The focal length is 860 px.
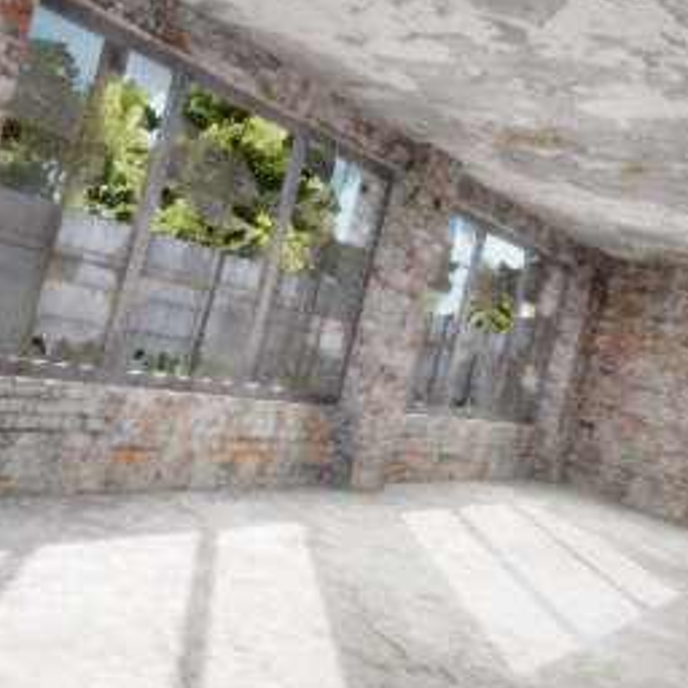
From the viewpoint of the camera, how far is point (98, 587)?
4215 millimetres

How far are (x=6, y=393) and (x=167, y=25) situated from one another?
2.43m

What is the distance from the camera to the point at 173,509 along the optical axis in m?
5.88

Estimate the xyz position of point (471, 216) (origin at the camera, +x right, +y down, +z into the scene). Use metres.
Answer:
(1.39, -1.39, 9.03)

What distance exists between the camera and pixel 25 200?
69.3ft

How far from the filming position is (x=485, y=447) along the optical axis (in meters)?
10.2

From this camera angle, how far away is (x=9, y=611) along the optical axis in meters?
3.73

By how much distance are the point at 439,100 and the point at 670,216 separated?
3.18 metres

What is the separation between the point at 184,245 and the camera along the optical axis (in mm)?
25100

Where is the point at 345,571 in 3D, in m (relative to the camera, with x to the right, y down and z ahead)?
(0.03, 1.37, 5.37)

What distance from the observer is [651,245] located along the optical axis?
10.00 m

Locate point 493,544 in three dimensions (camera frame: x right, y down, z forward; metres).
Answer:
(1.24, 1.60, 7.04)

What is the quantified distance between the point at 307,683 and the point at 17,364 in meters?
2.70

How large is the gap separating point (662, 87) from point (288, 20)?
7.49ft

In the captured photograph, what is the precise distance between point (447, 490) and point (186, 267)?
697 inches

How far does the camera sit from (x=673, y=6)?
3.66 metres

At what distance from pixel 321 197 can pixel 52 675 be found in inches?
1367

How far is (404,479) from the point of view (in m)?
8.85
